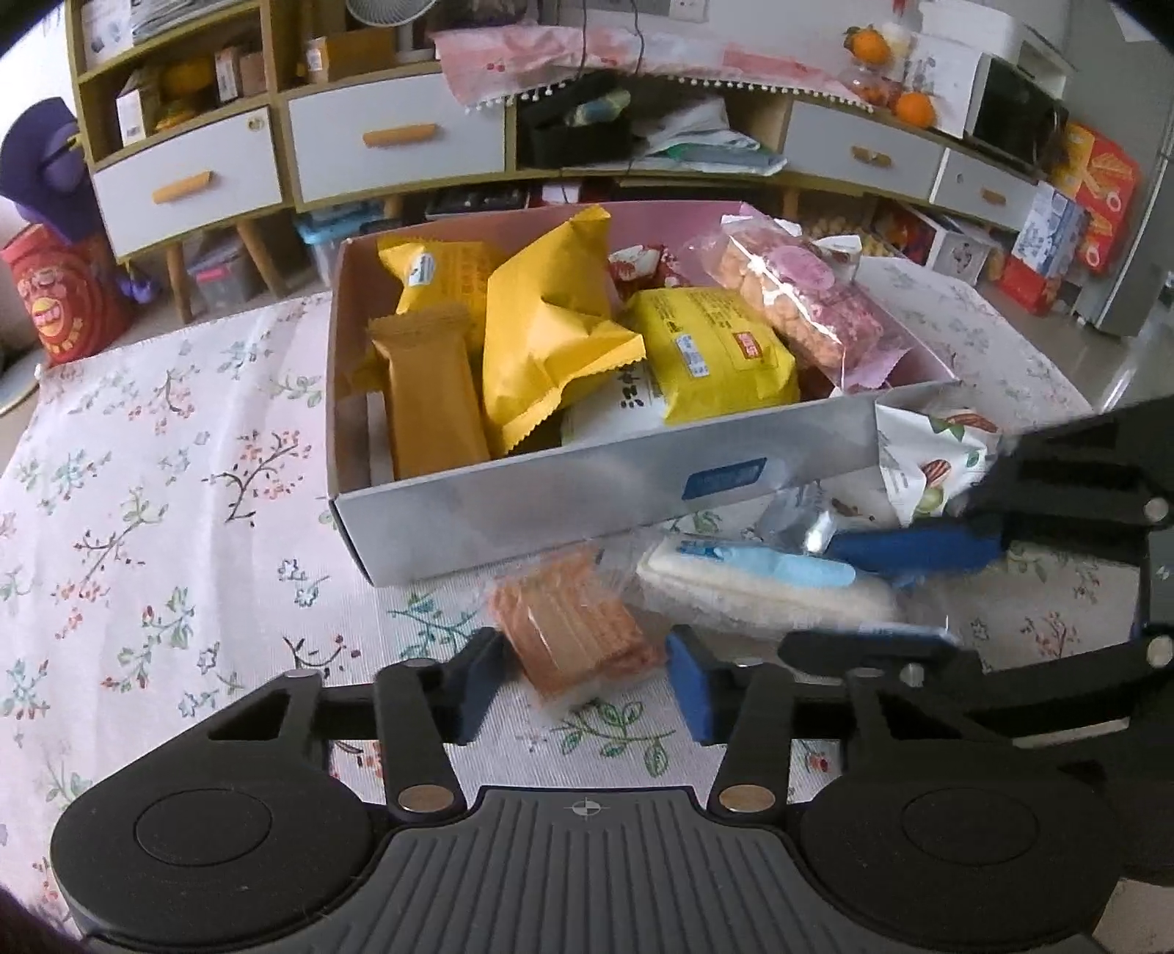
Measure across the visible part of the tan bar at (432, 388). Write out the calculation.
Actual span ~ 3.3 cm
Opposite edges: (386, 397), (473, 381)
Apparent span = sqrt((473 - 386)**2 + (397 - 381)**2) = 88 px
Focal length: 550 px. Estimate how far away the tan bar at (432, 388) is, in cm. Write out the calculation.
Distance = focal length * actual span / apparent span = 550 * 3.3 / 88 = 20.6 cm
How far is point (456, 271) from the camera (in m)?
0.226
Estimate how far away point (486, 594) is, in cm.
17.7
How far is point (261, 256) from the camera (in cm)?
81.2
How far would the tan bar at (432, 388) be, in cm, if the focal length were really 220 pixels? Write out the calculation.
Distance = focal length * actual span / apparent span = 220 * 3.3 / 88 = 8.2 cm
